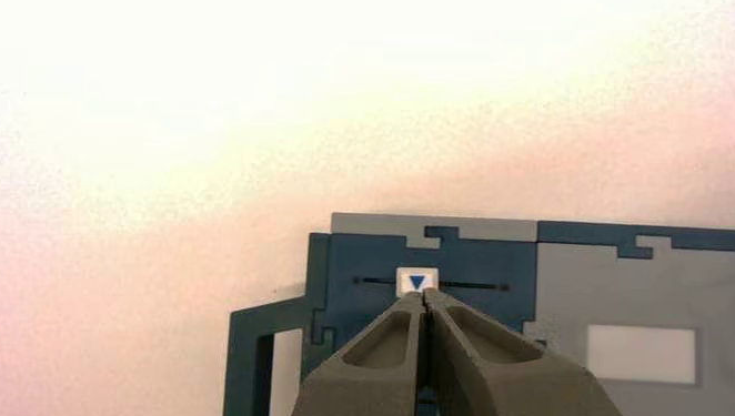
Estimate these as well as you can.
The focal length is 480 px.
- is the surface at (623, 14) further away than 15 cm from cam
- yes
- From where this photo was taken, how far away is the surface at (208, 47)? Roughly is fine. Tell me briefly.
- 35 cm, roughly.
- What distance separates the surface at (559, 23) from the camera? Roughly is fine. Answer in a sentence.
- The camera is 32 cm from the surface at (559, 23).
- Compute the norm of the vector from the surface at (643, 209) to the surface at (292, 239). Roughly is fine. Tell me briefly.
- roughly 23 cm
- is the camera less than 60 cm away from the surface at (57, 208)
- yes
- how far away is the surface at (292, 239) from the camera in this shot
Roughly is fine. Tell me briefly.
- Maybe 32 cm.
- Can you see whether the surface at (643, 209) or the surface at (131, 91) is farther from the camera? Answer in a sentence.
- It's the surface at (131, 91).
